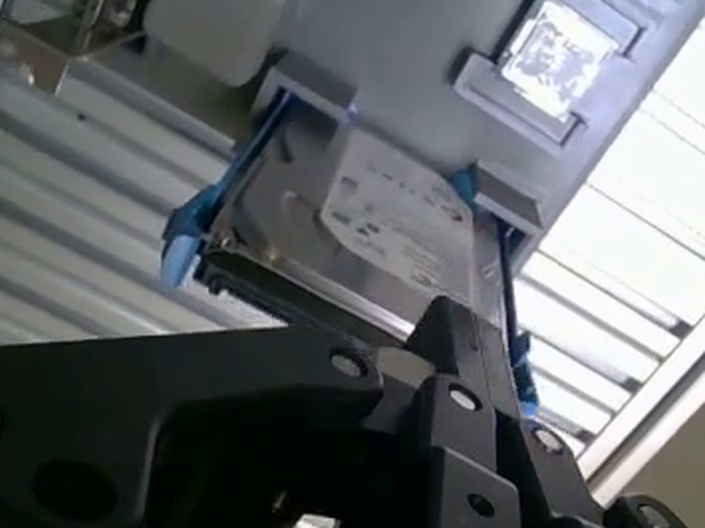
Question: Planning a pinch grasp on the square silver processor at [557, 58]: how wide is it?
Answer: Roughly 3.7 cm

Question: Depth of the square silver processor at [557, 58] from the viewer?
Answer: Roughly 31.3 cm

